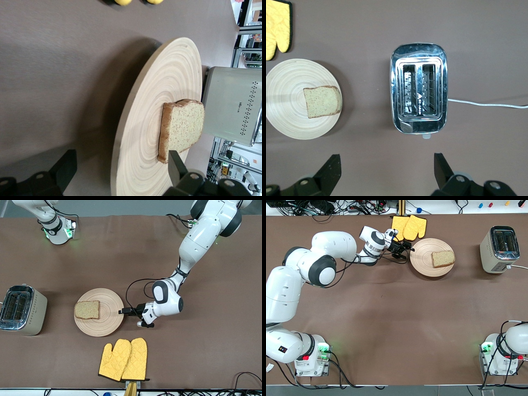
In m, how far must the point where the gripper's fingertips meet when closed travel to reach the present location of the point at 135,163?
0.077

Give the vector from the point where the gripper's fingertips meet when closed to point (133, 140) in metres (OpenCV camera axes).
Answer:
(0.012, -0.009, 0.045)

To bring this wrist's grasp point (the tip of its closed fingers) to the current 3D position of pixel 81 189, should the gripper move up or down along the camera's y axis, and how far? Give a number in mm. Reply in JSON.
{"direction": "down", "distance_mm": 41}

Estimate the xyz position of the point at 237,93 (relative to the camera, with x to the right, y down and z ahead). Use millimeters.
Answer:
(323, -19, 484)

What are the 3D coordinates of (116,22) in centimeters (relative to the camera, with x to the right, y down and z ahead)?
(-1.7, -8.5, 17.2)

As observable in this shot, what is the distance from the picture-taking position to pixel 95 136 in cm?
18.0

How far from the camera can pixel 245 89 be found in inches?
18.59

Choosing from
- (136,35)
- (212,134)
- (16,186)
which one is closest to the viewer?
(16,186)

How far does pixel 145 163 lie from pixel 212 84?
388mm

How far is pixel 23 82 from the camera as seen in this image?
0.112 meters

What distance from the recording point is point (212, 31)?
1.679 feet

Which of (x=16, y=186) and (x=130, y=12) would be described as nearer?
(x=16, y=186)

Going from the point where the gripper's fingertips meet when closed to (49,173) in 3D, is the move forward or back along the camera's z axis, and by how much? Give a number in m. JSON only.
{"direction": "back", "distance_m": 0.055}

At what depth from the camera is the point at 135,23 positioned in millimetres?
200

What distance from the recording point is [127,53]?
0.197 meters

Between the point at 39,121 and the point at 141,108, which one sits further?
the point at 141,108

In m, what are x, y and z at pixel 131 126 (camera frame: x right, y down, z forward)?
(-0.001, 0.032, 0.186)

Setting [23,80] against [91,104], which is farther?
[91,104]

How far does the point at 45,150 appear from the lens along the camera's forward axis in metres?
0.135

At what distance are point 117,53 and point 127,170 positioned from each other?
0.484ft

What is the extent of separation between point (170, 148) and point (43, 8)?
0.934ft

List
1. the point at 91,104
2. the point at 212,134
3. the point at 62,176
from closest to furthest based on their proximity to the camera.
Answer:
the point at 62,176 → the point at 91,104 → the point at 212,134

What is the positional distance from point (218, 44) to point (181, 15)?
1.407 ft

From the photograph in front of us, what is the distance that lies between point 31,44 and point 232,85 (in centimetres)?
53.9

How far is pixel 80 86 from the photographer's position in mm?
152

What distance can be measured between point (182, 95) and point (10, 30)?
0.965ft

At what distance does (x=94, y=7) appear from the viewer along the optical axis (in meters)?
0.147
